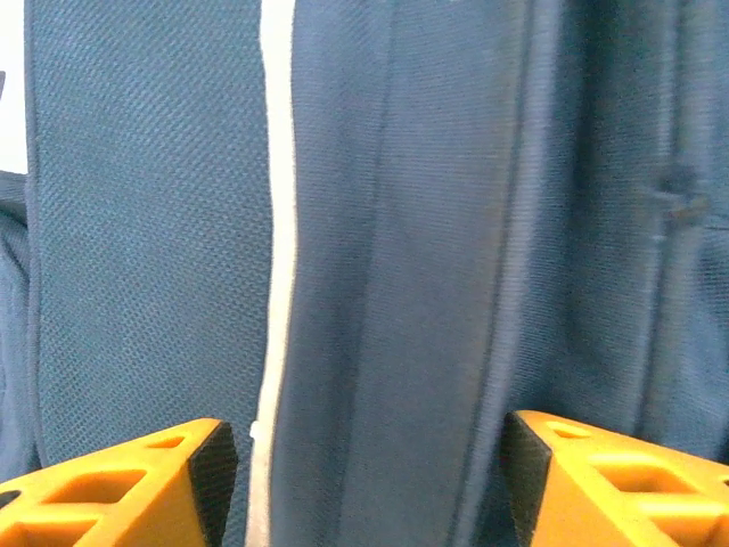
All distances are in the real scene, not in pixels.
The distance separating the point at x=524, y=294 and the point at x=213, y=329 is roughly 7.8 centimetres.
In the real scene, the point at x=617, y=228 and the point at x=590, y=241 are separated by 0.5 centimetres, point to point.
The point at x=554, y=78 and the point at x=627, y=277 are 3.6 centimetres apart.
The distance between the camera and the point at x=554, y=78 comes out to 7.4 centimetres.
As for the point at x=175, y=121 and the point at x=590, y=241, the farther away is the point at x=175, y=121.
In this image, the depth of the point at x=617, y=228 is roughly 7.8 centimetres.
